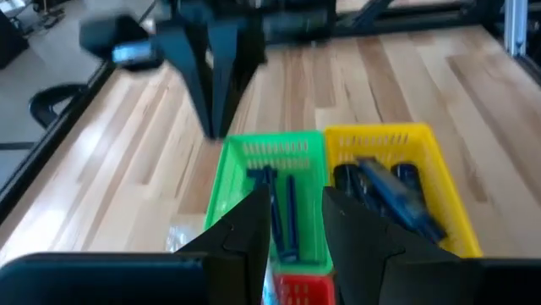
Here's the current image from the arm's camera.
How far must the arm move sideways so the gripper is aligned with the green bin @ <232, 161>? Roughly is fine. Left: 6 centimetres
Determine if the end effector, advanced 40 centimetres along its pointing direction, would still be short of the green bin @ <232, 161>. Answer yes or no. No
